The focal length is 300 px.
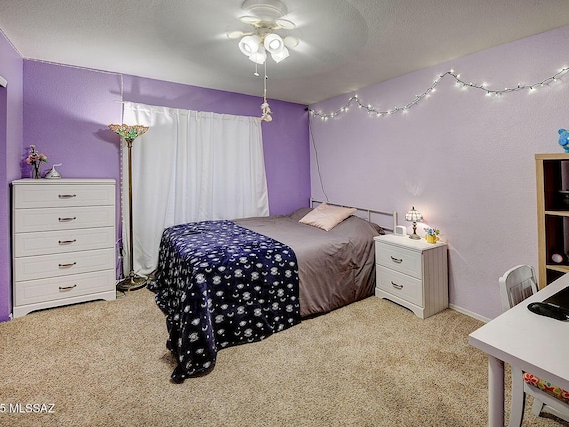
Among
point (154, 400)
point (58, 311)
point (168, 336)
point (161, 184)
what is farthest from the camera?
point (161, 184)

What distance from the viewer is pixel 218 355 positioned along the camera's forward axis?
2.18 metres

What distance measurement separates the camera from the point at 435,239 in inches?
111

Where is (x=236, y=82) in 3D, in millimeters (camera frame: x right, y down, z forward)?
(-562, -1539, 3581)

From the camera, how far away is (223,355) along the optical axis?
217cm

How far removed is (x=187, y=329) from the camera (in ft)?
6.55

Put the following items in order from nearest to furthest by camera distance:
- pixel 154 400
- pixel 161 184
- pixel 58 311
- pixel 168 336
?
pixel 154 400, pixel 168 336, pixel 58 311, pixel 161 184

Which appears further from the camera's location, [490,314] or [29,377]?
[490,314]

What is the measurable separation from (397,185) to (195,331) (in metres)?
2.49

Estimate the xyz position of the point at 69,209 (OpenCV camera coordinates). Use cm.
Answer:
(-201, -4, 287)

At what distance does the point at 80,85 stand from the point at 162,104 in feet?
2.64

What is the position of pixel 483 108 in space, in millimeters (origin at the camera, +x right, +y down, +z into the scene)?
(1673, -882, 2529)

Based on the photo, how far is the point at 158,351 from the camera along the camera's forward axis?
2.21 m

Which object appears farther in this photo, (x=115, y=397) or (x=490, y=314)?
(x=490, y=314)

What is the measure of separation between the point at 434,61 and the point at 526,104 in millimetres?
901

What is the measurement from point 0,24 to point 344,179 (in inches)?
139

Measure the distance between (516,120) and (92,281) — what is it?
3992mm

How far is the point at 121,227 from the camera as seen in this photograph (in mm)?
3500

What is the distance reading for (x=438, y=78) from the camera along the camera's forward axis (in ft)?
9.37

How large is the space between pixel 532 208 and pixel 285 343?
7.01 feet

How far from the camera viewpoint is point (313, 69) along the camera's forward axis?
3078mm

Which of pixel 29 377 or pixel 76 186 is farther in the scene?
pixel 76 186

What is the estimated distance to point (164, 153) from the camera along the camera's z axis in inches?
143
